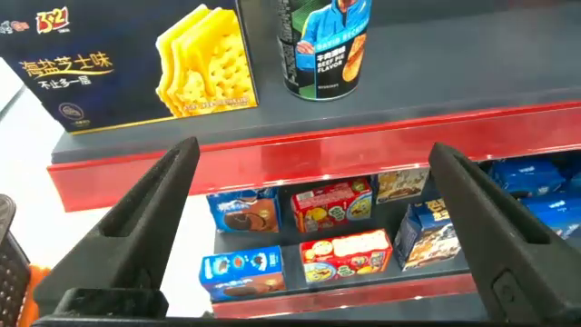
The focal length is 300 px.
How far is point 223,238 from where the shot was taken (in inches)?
25.92

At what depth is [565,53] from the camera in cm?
28.4

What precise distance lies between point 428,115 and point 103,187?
0.291 metres

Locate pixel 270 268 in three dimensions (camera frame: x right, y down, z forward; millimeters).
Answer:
(-35, 179, 521)

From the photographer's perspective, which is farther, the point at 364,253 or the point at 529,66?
the point at 364,253

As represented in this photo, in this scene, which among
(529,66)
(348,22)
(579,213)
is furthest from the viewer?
(579,213)

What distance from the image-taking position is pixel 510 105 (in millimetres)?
256

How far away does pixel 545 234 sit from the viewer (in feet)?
0.260

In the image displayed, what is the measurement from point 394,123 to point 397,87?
4.2cm

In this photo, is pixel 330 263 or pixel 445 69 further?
pixel 330 263

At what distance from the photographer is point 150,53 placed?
8.87 inches

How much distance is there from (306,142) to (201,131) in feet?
0.307

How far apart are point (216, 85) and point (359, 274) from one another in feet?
1.528

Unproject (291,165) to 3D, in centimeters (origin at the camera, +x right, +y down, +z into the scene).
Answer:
(0.2, -0.1, 26.1)

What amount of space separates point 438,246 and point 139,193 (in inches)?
21.22

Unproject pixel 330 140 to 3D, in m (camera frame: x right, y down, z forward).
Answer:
(0.034, -0.022, 0.249)

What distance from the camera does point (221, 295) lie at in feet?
1.805

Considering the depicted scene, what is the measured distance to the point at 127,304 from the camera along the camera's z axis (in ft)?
0.220

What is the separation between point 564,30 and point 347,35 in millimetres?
257

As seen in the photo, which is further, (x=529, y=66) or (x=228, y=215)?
(x=228, y=215)

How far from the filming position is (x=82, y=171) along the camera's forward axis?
253 mm

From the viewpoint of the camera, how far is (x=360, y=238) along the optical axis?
0.537 metres

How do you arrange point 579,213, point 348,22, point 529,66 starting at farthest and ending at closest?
point 579,213 > point 529,66 > point 348,22
